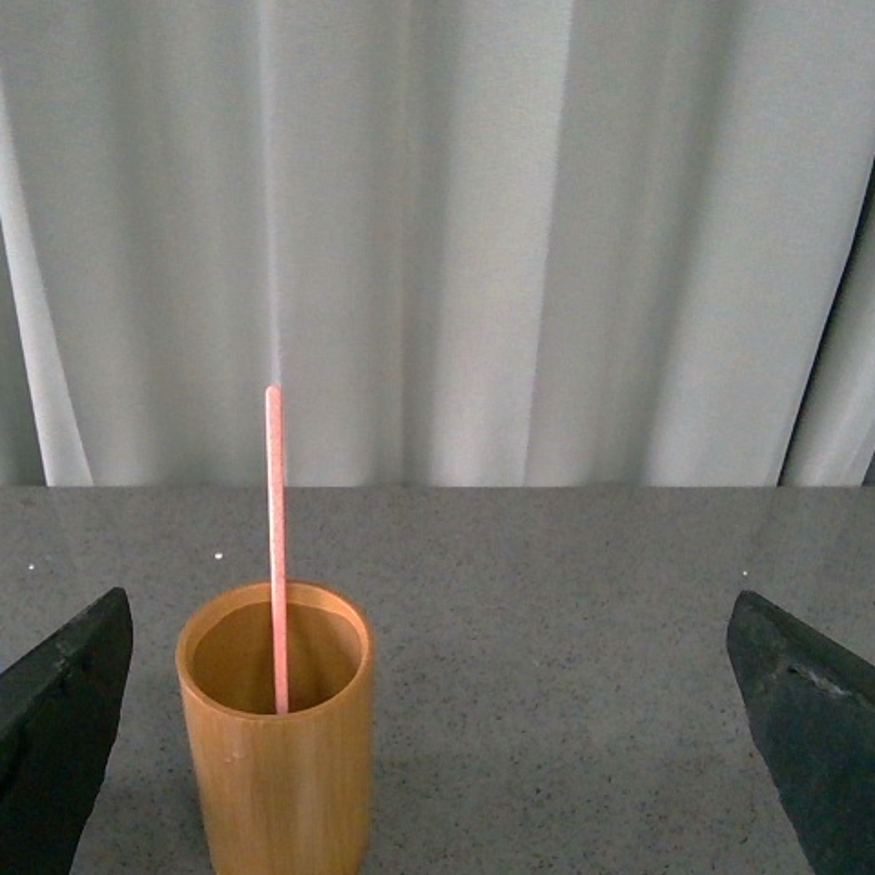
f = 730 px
What's the left-right and up-down distance between where the gripper is pointing and the cup located at (x=285, y=779)?
A) right by 0.04 m and up by 0.18 m
B) left by 0.04 m and down by 0.18 m
C) left by 0.04 m and up by 0.18 m
D) right by 0.04 m and down by 0.18 m
Answer: B) left by 0.04 m and down by 0.18 m
Tell me the distance from the viewpoint to the cup located at (x=285, y=779).
A) 0.06 m
B) 0.13 m
C) 0.28 m
D) 0.59 m
Answer: C) 0.28 m
